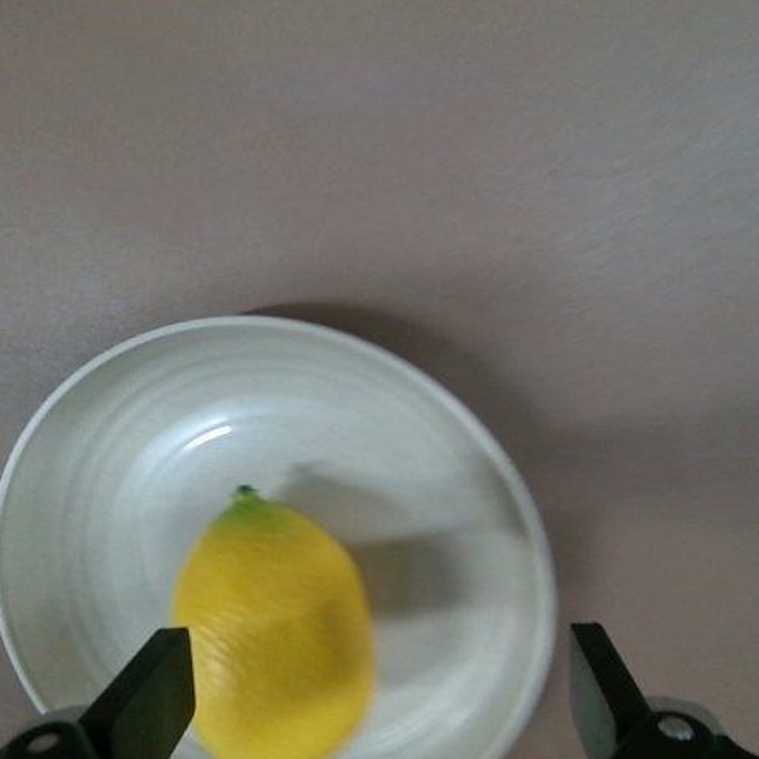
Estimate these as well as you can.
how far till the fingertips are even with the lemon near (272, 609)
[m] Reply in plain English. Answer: The gripper's remaining advance to be level with the lemon near (272, 609) is 0.015 m.
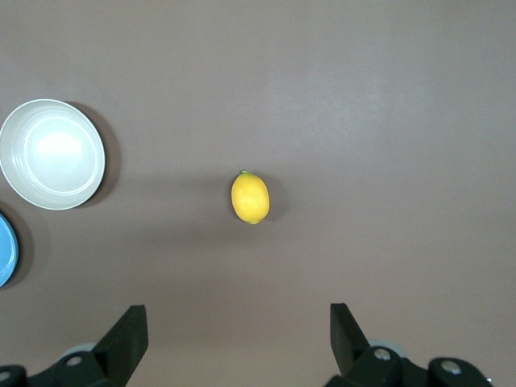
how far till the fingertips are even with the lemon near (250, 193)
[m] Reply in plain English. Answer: The gripper's remaining advance to be level with the lemon near (250, 193) is 0.354 m.
